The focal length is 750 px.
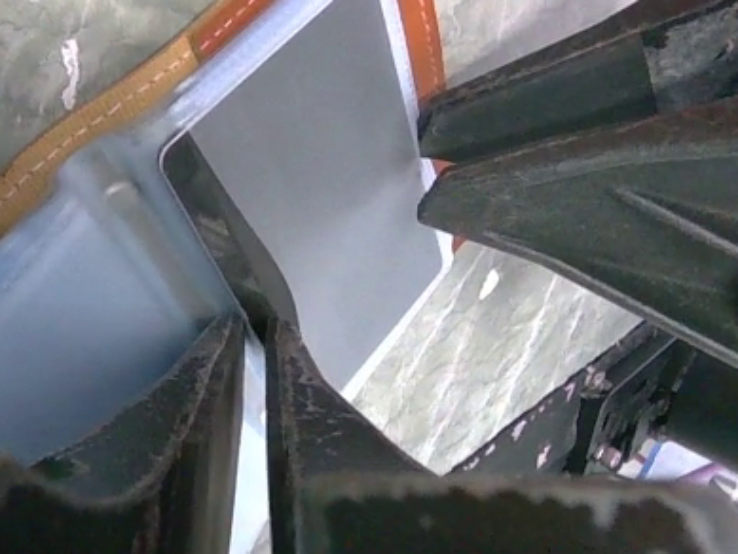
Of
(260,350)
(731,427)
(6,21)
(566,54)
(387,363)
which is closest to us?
(6,21)

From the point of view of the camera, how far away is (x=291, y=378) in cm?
10.7

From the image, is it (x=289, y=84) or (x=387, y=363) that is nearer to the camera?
(x=289, y=84)

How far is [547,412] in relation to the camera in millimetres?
320

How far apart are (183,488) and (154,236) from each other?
5.8 centimetres

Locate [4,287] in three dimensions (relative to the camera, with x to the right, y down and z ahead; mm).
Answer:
(-51, 2, 100)

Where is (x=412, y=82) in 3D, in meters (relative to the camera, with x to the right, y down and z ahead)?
(0.009, -0.043, 0.164)

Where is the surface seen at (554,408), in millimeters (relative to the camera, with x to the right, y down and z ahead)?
(77, 55, 326)

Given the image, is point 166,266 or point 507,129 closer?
point 166,266

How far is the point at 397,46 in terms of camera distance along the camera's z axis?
154 mm

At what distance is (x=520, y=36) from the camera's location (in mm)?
200

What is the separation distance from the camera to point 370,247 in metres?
0.169

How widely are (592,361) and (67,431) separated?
27.0 cm

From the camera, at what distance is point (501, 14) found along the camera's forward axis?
0.621 feet

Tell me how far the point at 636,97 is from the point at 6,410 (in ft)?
0.453

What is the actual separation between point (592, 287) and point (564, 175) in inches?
1.27

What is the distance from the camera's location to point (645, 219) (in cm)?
14.8

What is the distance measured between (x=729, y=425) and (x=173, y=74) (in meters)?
0.351

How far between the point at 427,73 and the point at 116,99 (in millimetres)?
80

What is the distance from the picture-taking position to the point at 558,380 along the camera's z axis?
31.8 cm

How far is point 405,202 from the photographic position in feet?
0.574

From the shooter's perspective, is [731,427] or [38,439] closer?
[38,439]

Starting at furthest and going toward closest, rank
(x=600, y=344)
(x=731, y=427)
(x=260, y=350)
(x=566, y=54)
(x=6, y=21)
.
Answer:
(x=731, y=427) → (x=600, y=344) → (x=566, y=54) → (x=260, y=350) → (x=6, y=21)
